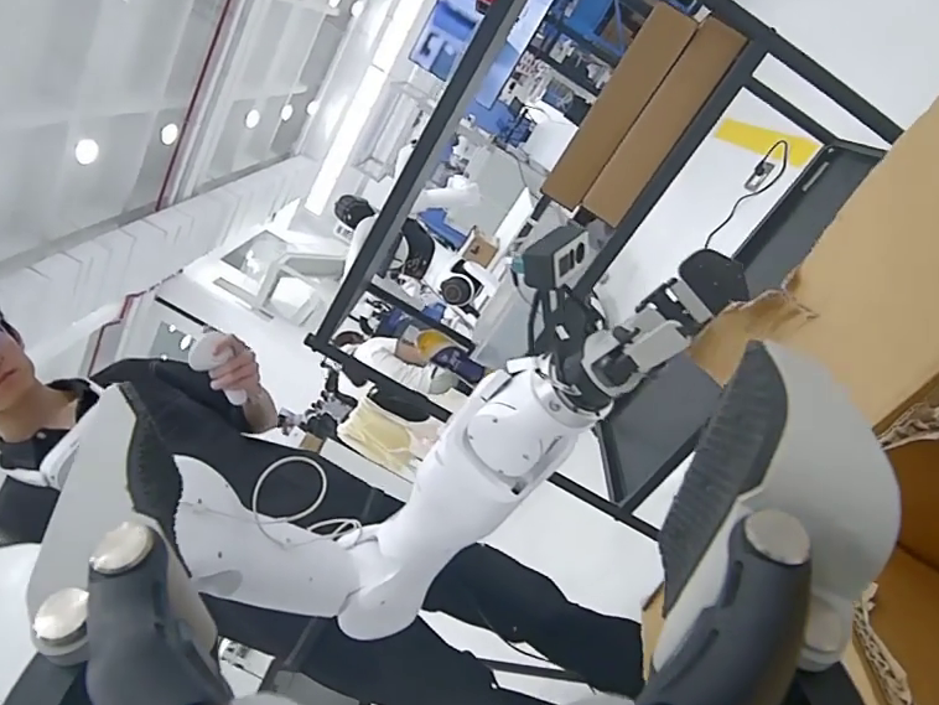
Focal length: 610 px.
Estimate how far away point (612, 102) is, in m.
0.83
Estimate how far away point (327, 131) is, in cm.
549.2
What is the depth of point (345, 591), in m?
0.65
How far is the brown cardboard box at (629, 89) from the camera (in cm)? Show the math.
Actual size ≈ 29.9 cm
Opposite edges: (559, 202), (679, 12)
Size in the image = √((679 − 559)² + (202 − 12)²) = 225 px
Distance = focal length × actual size ÷ size in the image = 610 × 29.9 ÷ 225 = 81.1 cm
